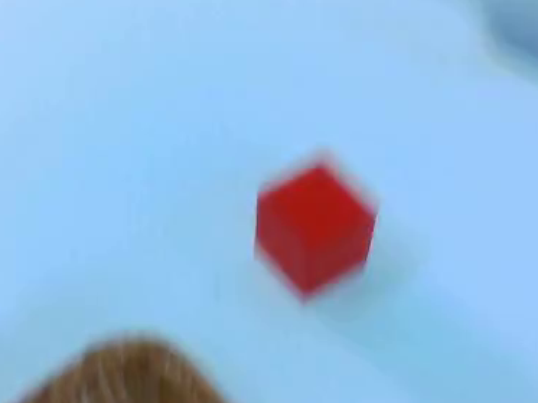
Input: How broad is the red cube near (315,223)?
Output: Somewhere near 64 millimeters.
